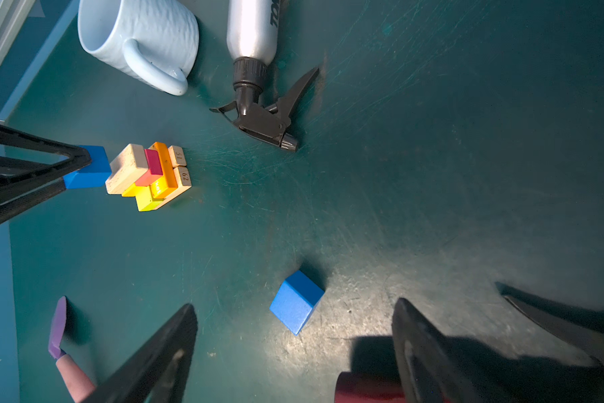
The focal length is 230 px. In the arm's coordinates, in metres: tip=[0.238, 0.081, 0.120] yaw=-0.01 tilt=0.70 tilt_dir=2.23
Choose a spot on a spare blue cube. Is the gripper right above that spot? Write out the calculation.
Spare blue cube: pixel (296, 305)
Going straight down, the gripper lands at: (346, 256)
Gap right in the image: about -0.033 m
Gap up in the image: about -0.033 m
Image right, in the arm's axes = (cos(yaw), sin(yaw)) = (cos(-0.01), sin(-0.01)) = (1.000, -0.010)
Image up, in the arm's axes = (-sin(yaw), cos(yaw)) = (0.010, 1.000)
Move = gap right * image right + gap up * image up = -0.033 * (1.000, -0.010) + (-0.033) * (0.010, 1.000) = (-0.033, -0.033) m
New position = tip + move = (0.238, 0.081) + (-0.033, -0.033) = (0.205, 0.048) m
Distance to move = sqrt((-0.033)^2 + (-0.033)^2) = 0.047 m
Lined up (within 0.02 m)? 0.047 >= 0.02, so no
